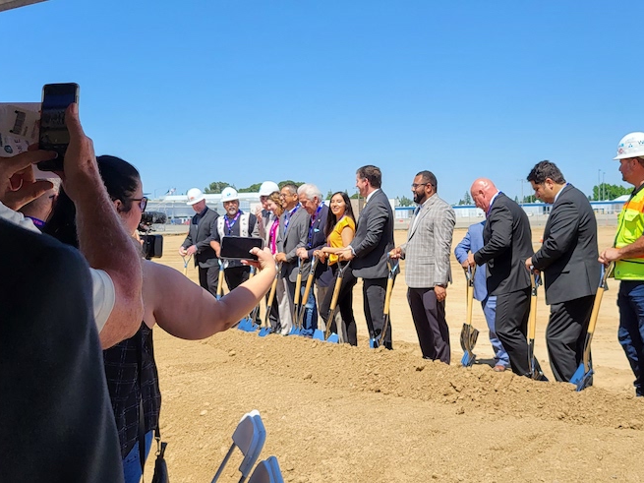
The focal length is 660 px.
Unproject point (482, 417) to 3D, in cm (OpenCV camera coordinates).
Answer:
(105, 116, 426)

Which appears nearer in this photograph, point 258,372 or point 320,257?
point 258,372

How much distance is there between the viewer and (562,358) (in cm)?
519

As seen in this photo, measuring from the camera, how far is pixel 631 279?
4597 millimetres

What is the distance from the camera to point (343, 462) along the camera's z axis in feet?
12.4

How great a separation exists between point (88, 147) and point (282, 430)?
11.0 feet

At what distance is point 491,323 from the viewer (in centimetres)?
672

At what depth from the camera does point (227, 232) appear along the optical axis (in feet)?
32.0

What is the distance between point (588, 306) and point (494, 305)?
5.21 ft

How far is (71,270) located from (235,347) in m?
6.71

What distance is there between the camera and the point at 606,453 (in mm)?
3415

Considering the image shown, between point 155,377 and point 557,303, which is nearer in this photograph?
point 155,377

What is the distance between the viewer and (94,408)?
693mm

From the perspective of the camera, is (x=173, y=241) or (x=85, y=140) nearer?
(x=85, y=140)

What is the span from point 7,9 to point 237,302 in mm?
3549

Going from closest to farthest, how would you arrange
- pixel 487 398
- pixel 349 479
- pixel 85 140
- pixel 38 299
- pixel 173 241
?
pixel 38 299
pixel 85 140
pixel 349 479
pixel 487 398
pixel 173 241

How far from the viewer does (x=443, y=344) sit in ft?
21.4

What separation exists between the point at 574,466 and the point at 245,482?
1.90m

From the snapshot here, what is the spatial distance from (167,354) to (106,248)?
6.42 meters

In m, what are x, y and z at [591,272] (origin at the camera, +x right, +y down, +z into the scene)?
(2.17, 0.26, 5.14)

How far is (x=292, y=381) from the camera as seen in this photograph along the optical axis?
18.3 ft

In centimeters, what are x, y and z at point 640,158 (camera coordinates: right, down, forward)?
(243, -63, 481)

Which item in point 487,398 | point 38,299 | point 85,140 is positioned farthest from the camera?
point 487,398
